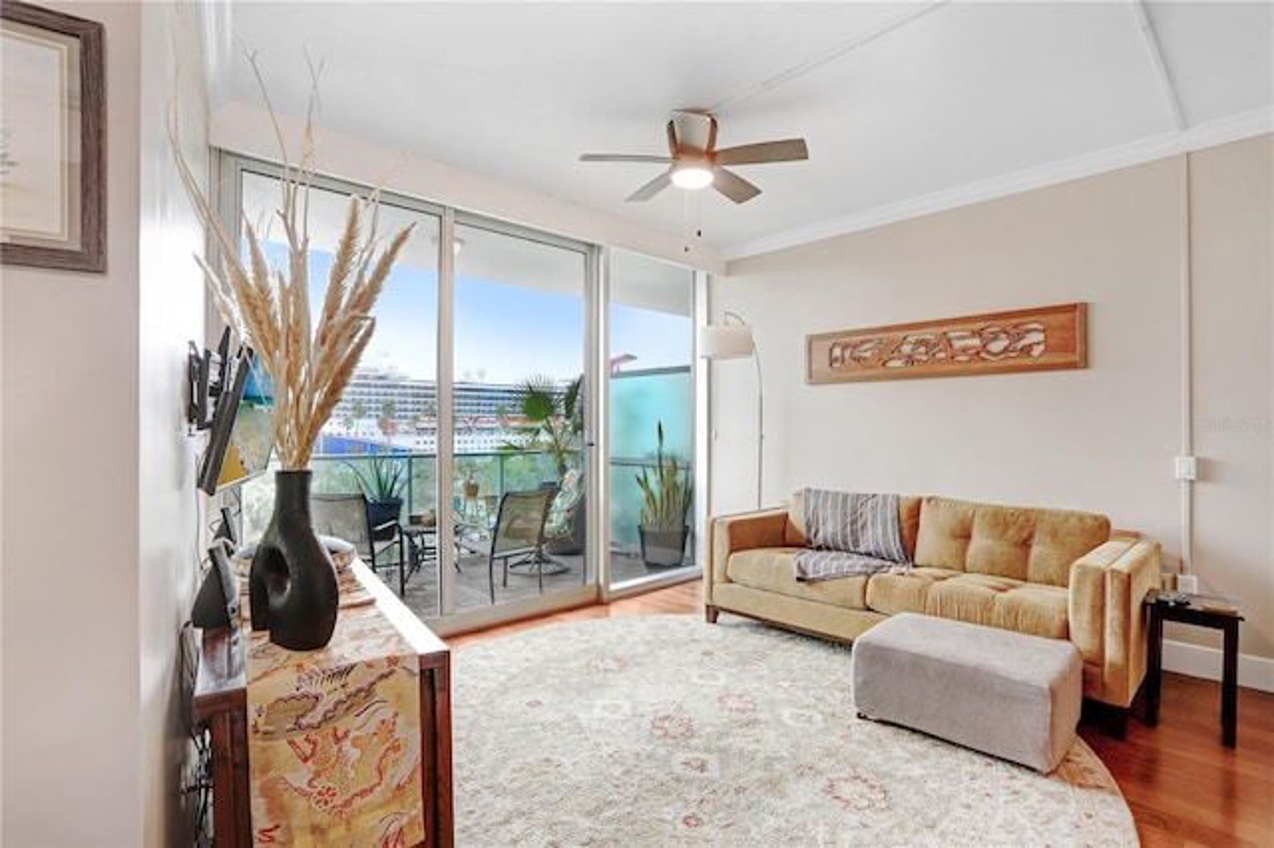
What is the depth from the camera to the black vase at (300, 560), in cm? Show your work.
Opposite edges: (294, 469), (294, 650)
Real size across the view ≈ 35.9 cm
Size in the image = 650 − 469 = 181 px
Focal length ≈ 610 px
Distance = focal length × real size / size in the image = 610 × 35.9 / 181 = 121.0 cm
